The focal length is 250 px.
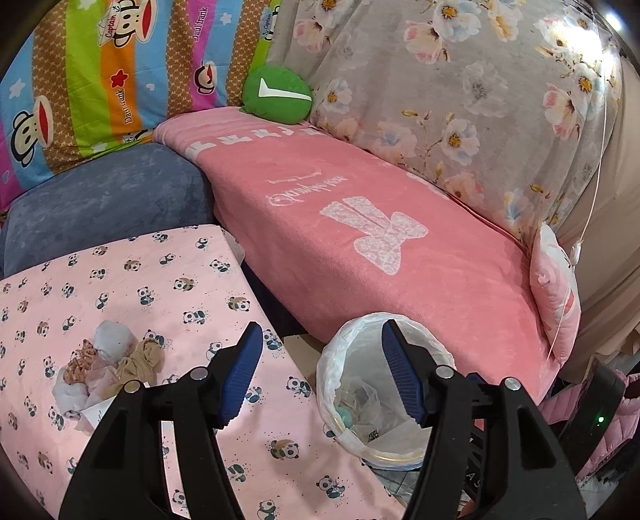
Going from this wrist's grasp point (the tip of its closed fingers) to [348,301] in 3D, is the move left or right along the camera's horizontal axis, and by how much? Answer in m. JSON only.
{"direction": "right", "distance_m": 0.054}

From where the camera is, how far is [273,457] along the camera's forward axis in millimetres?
221

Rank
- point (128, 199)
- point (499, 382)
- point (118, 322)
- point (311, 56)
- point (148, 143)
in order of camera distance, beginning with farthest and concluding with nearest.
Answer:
1. point (311, 56)
2. point (148, 143)
3. point (128, 199)
4. point (499, 382)
5. point (118, 322)

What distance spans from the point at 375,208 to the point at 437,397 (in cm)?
60.0

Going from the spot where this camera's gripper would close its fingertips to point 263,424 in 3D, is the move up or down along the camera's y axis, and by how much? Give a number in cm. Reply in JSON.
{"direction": "down", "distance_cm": 16.9}

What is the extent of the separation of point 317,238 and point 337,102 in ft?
2.71

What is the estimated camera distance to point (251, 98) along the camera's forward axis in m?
0.96

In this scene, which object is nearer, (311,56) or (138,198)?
(138,198)

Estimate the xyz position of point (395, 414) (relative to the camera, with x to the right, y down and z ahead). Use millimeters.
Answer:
(163, 336, 443)

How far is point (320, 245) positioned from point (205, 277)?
22.5cm

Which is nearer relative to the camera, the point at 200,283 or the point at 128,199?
the point at 200,283

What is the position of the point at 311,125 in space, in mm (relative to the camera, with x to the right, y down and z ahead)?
(-50, -685, 1120)

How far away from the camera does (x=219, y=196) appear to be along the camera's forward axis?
63.3cm

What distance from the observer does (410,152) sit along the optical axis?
0.91m

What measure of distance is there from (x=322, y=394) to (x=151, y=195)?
2.109 feet

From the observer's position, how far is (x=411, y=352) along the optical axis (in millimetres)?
91

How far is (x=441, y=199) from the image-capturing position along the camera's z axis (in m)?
0.83

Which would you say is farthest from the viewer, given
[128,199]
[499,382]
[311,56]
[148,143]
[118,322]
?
[311,56]

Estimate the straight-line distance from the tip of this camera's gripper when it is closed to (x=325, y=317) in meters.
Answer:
0.41

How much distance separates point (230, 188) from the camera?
1.916 ft

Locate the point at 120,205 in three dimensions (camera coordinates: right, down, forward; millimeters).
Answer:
(-525, -142, 474)

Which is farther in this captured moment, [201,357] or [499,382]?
[499,382]

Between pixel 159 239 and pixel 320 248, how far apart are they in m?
0.33

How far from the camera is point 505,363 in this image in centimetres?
36.9

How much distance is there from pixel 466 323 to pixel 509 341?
14.2cm

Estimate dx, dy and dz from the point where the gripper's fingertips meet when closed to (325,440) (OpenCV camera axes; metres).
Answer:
(0.006, 0.195, 0.122)

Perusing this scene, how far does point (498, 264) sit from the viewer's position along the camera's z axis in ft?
2.02
